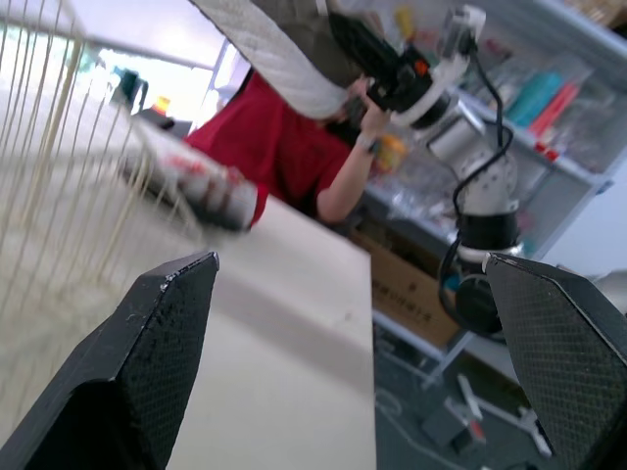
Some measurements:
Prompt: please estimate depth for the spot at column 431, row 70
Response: 38.0 centimetres.

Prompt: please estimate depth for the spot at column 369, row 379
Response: 40.3 centimetres.

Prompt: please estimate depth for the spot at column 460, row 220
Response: 43.1 centimetres.

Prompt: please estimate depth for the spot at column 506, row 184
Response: 39.6 centimetres.

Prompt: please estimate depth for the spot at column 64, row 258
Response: 30.5 centimetres.

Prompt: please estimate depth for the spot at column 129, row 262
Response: 34.3 centimetres.

